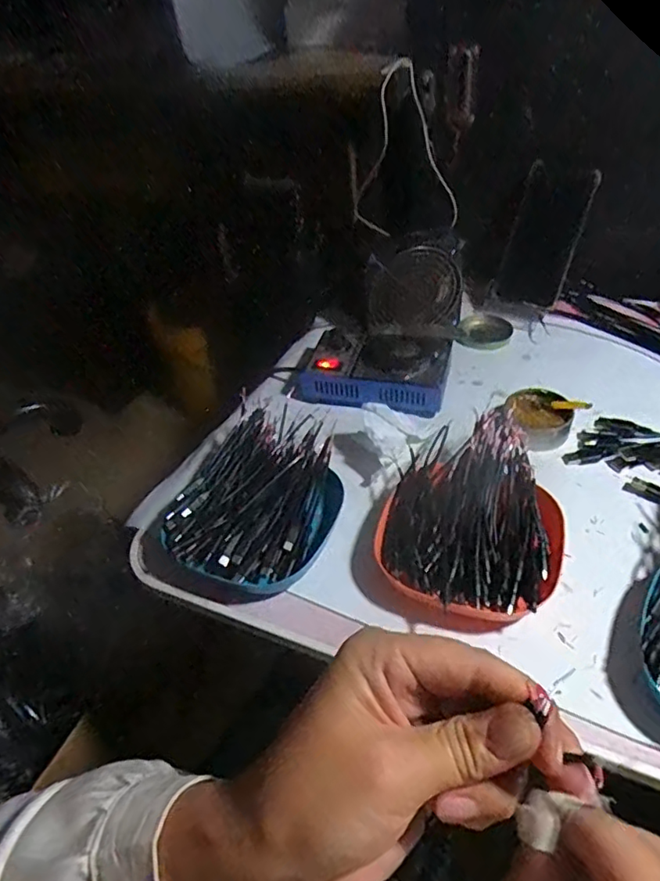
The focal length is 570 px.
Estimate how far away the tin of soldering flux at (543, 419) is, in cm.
57.0
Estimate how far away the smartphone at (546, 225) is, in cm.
70.9
